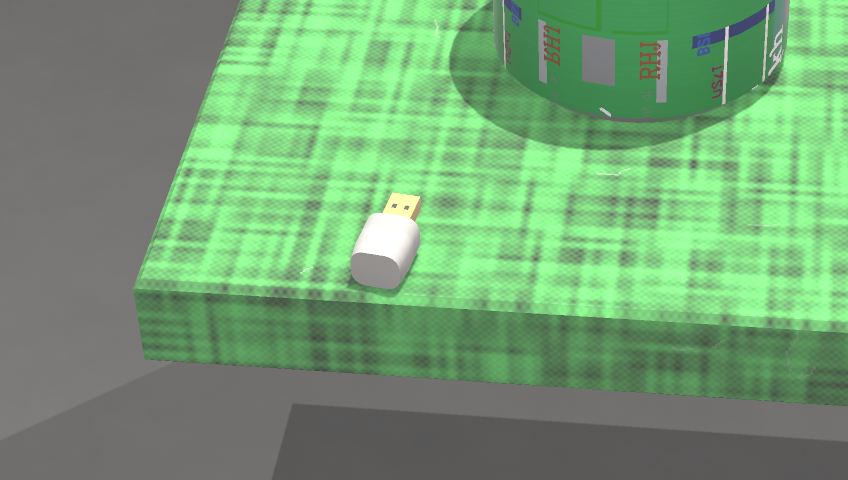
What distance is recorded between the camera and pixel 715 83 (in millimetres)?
664

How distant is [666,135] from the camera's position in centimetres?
67.1

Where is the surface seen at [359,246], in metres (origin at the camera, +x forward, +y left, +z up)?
(0.619, 0.017, -0.002)

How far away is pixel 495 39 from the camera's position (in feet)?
2.283

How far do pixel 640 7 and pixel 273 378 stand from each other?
3.052 feet

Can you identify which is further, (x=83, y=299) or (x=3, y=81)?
(x=3, y=81)

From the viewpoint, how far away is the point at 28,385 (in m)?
1.552

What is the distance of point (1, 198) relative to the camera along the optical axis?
1.711 metres

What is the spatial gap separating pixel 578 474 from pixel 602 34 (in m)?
0.839

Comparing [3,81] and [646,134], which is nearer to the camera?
[646,134]

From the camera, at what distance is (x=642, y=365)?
62.2cm

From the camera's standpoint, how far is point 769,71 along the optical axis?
0.679m

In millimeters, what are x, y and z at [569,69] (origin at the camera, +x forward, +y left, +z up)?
(664, -42, 49)

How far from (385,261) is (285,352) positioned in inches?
1.72

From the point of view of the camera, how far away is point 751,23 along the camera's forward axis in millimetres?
660

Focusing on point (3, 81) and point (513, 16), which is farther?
point (3, 81)

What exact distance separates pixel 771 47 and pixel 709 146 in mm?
36
